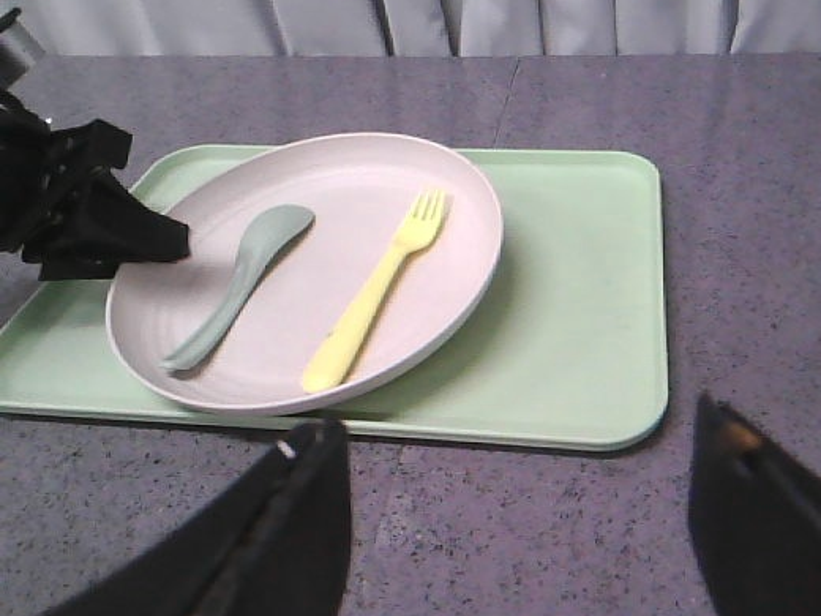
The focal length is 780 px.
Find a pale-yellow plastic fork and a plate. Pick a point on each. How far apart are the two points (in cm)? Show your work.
Pale-yellow plastic fork: at (419, 229), depth ≈ 50.2 cm
Plate: at (359, 182), depth ≈ 53.6 cm
Difference in the image plane ≈ 5.6 cm
Depth difference = 53.6 - 50.2 = 3.4 cm
Straight-line distance = √(difference in the image plane² + depth difference²) = √(5.6² + 3.4²) = 6.6 cm
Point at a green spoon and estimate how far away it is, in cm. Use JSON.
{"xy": [275, 226], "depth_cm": 51.1}
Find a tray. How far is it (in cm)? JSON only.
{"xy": [556, 365], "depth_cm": 40.8}
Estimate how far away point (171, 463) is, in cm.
38.0
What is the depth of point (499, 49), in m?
0.752
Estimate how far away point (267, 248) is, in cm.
49.5
